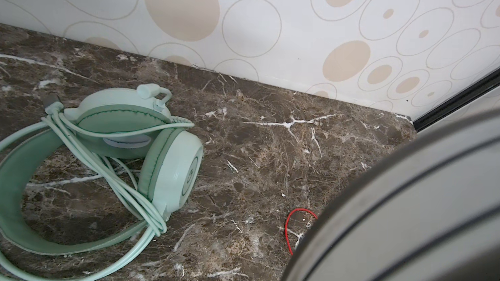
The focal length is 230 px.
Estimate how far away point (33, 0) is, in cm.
29.8
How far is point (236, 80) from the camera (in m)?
0.460
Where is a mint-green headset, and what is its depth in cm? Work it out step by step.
Pixel: (122, 124)
Edge pixels: (26, 127), (138, 253)
Size in pixels = √((138 - 26)² + (253 - 127)²) = 169 px
True size ≈ 17.5 cm
Depth = focal length × true size / size in pixels = 230 × 17.5 / 169 = 23.8 cm
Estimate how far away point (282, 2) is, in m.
0.360
